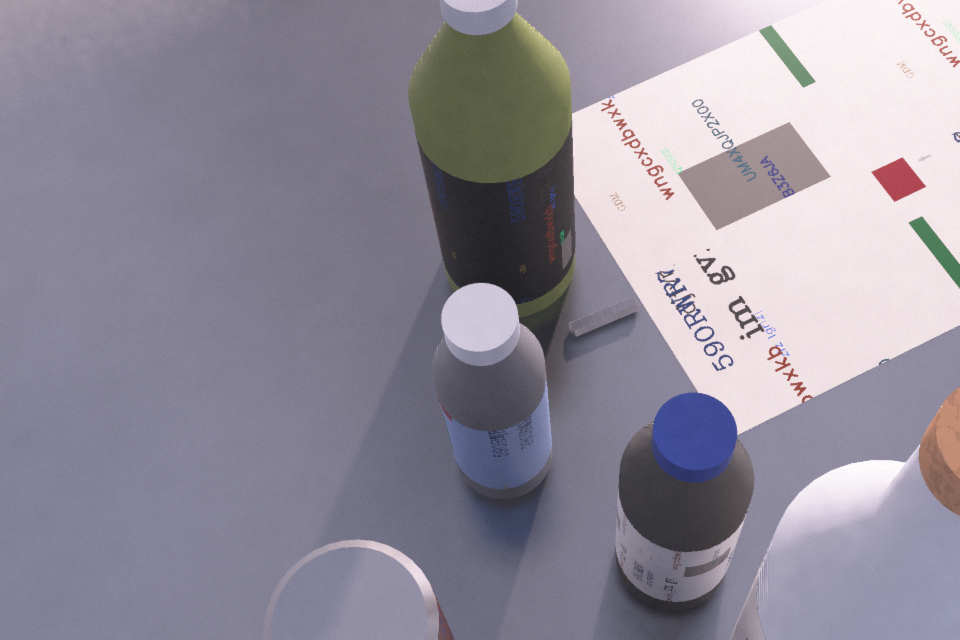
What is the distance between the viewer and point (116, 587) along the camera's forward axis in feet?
1.955

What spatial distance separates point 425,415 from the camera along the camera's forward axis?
2.046ft

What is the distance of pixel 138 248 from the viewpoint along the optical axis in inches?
26.92

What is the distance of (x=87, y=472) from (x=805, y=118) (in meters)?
0.427

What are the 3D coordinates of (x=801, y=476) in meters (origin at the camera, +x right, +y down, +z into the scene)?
(0.154, 0.075, 0.593)

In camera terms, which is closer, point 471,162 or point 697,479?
point 697,479

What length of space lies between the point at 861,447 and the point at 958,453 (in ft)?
1.073

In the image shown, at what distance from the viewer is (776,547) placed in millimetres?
388

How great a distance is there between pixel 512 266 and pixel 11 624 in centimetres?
29.4

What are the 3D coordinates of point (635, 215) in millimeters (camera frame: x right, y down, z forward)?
(84, -56, 667)

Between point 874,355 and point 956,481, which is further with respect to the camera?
point 874,355

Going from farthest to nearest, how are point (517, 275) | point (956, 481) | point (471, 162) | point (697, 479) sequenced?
point (517, 275), point (471, 162), point (697, 479), point (956, 481)

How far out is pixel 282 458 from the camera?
619mm

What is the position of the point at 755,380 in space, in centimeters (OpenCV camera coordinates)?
(13.7, 3.0, 61.7)

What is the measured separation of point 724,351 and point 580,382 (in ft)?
0.244

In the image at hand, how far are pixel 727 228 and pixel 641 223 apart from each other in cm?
4.5

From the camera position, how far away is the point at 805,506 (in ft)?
1.260

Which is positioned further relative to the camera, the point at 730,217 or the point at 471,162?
the point at 730,217

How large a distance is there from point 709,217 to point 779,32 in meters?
0.133

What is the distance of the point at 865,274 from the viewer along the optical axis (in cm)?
63.9

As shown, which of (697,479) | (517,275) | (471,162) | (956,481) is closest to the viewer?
(956,481)

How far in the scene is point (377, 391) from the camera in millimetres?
632

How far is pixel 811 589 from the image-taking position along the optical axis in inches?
14.42
